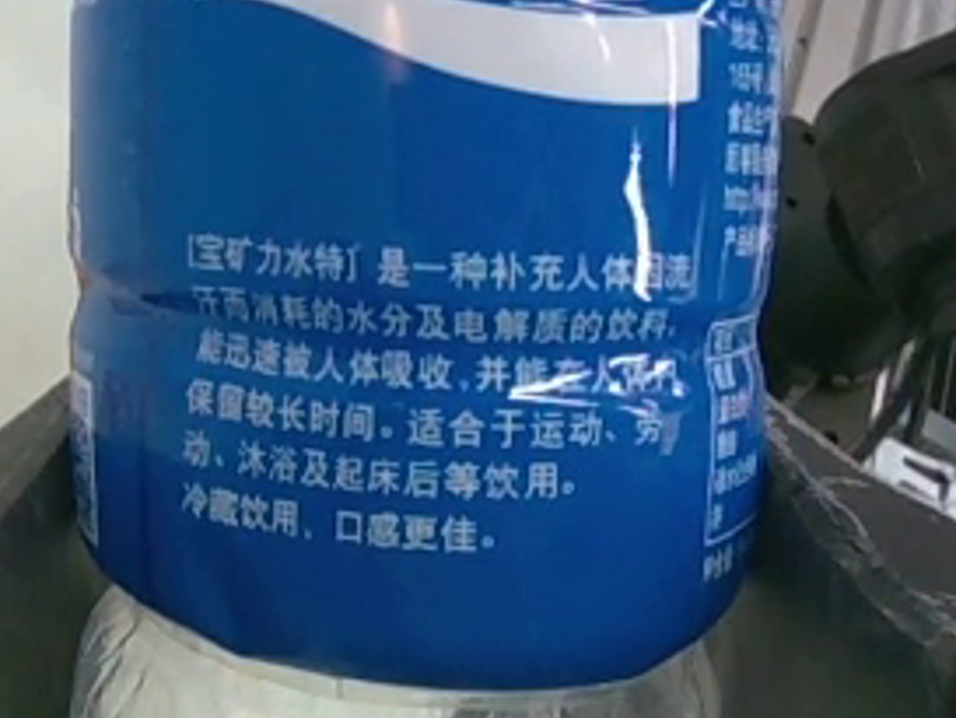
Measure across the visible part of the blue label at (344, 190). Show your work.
Physical size ≈ 5.6 cm
Endpoints: (75, 175), (771, 214)
Size in pixels = √((771 - 75)² + (214 - 175)²) = 697 px
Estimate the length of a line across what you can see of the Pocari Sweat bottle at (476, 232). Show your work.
Physical size ≈ 5.5 cm
Endpoints: (76, 228), (769, 235)
Size in pixels = √((769 - 76)² + (235 - 228)²) = 693 px
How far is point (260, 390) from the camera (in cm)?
9.9
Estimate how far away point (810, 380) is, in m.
0.515
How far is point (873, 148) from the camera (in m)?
0.446
